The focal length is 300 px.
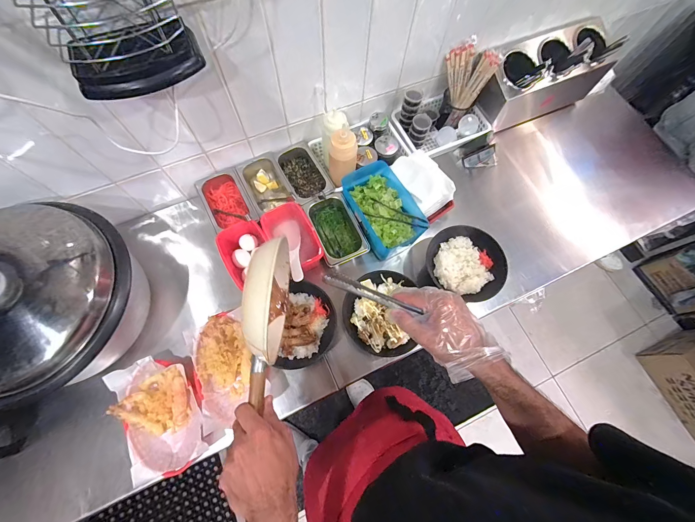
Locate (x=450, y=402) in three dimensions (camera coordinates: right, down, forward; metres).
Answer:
(0.478, 0.657, 1.400)

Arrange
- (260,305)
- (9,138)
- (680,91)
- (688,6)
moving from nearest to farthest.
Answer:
(260,305) → (9,138) → (688,6) → (680,91)

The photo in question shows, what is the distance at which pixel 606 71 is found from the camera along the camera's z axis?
2.907 ft

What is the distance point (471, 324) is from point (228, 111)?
62.3 cm

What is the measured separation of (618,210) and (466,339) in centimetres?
97.4

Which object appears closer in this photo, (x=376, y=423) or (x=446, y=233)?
(x=376, y=423)

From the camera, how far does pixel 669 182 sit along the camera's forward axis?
871mm

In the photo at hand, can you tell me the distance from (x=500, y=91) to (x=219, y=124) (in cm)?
69.7

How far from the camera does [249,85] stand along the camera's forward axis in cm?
60.1

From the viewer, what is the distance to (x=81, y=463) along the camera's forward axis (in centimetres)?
61.2

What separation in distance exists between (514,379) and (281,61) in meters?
0.674

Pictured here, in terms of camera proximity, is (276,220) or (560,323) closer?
(276,220)

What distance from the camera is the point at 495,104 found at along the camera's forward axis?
80.4 cm

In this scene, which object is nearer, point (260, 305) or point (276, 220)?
point (260, 305)

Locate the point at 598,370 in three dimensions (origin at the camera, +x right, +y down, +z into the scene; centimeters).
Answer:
(129.0, 56.1, 154.5)

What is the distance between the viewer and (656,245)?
1.518 metres

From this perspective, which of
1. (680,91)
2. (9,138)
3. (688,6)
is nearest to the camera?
(9,138)

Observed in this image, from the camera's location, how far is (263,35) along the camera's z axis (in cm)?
53.3

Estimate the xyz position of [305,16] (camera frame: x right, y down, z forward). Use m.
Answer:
(-0.075, -0.436, 0.536)

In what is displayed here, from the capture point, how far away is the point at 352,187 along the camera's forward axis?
75.8cm

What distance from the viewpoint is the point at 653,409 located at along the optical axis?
4.787 feet

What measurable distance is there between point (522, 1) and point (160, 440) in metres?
1.265

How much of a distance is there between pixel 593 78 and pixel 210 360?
130.5 cm
